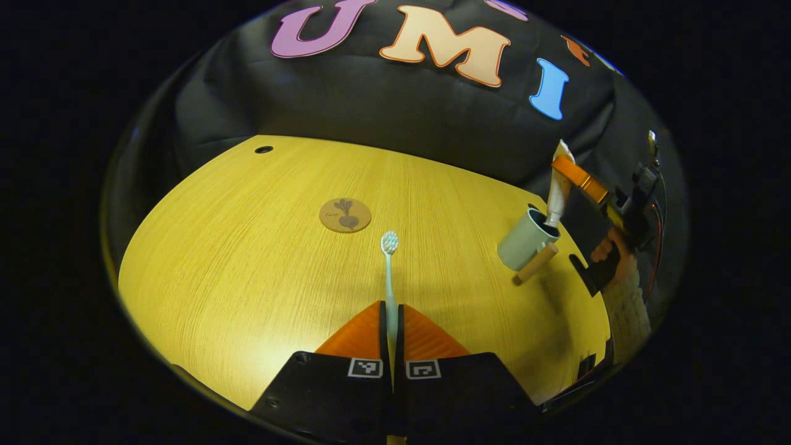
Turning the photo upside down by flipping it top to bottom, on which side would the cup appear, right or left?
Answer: right
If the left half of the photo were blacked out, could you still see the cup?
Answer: yes
